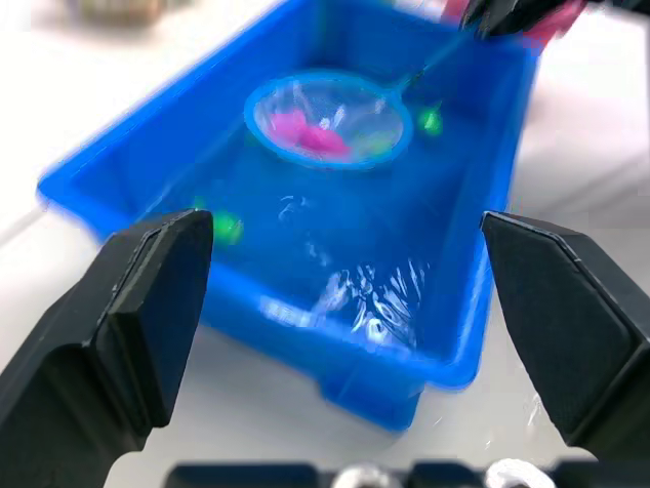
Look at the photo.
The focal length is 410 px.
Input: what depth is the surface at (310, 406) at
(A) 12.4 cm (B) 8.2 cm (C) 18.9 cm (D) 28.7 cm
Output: C
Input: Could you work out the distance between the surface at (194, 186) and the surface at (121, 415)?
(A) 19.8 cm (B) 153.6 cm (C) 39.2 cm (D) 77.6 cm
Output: A
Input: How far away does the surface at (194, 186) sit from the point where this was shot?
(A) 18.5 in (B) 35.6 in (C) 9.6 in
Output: C
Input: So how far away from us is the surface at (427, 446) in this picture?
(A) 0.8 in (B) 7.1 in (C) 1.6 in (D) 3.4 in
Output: B
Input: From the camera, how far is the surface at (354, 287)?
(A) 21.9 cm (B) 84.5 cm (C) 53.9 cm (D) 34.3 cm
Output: A
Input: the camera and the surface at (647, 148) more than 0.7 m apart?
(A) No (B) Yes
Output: A
